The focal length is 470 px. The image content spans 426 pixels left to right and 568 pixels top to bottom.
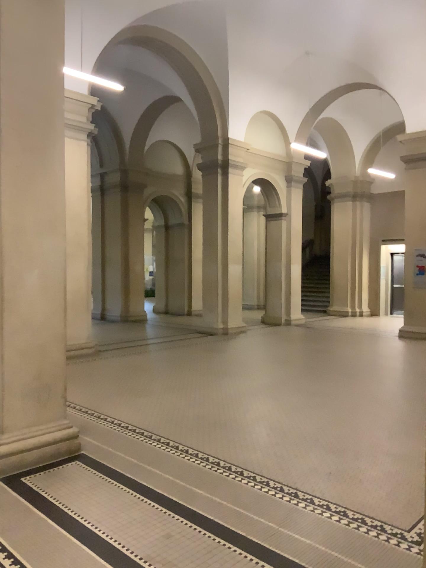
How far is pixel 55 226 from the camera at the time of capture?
3949 mm

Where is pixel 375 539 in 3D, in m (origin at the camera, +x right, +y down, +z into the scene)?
(0.94, 1.51, 2.73)

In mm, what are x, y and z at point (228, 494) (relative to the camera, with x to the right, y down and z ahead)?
(113, 1494, 3266)

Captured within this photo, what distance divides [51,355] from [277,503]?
2.14 meters

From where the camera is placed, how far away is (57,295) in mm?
3984

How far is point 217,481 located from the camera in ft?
11.4

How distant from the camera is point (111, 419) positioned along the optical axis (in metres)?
4.75

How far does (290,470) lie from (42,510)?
5.96 ft

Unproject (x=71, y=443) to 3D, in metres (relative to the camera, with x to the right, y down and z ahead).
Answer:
(-1.19, 1.40, 4.00)

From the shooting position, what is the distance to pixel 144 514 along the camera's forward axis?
3.01 metres

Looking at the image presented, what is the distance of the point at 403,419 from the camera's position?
189 inches

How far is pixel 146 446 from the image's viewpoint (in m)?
4.16

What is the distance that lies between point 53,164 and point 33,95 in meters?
0.55

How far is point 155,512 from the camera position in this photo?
303cm

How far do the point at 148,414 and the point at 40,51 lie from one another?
3494 millimetres

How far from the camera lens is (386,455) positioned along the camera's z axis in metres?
3.98

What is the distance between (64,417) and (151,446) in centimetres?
80
